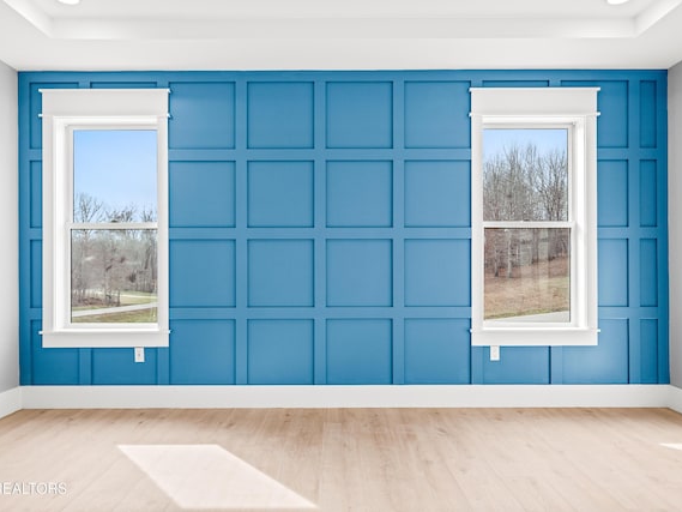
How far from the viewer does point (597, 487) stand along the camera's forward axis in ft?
9.39

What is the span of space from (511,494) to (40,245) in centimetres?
379

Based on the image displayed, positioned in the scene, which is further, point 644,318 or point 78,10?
point 644,318

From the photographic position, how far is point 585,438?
3662 mm

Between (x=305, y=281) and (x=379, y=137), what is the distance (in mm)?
1257

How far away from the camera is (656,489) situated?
9.29 feet

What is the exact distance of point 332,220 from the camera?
14.6 feet

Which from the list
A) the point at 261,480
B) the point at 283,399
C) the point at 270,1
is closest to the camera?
the point at 261,480

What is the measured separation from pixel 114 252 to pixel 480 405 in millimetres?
3115

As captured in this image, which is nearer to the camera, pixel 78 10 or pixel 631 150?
pixel 78 10

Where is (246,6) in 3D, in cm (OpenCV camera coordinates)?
(-61, -160, 369)

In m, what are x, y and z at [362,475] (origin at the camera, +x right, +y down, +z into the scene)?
(0.11, 1.15, 3.01)

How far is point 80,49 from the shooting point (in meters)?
4.04

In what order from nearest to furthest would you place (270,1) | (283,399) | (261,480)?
(261,480), (270,1), (283,399)

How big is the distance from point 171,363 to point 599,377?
10.9 ft

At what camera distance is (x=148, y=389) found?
4.43 meters

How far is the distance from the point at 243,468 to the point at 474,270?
90.0 inches

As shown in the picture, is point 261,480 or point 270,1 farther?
point 270,1

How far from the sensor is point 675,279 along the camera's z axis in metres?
4.39

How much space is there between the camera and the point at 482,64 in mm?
4343

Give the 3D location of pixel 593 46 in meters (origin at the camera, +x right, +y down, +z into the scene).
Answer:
(1.77, -1.47, 4.02)

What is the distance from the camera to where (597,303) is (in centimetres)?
444

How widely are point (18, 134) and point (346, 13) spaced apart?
2.72 metres
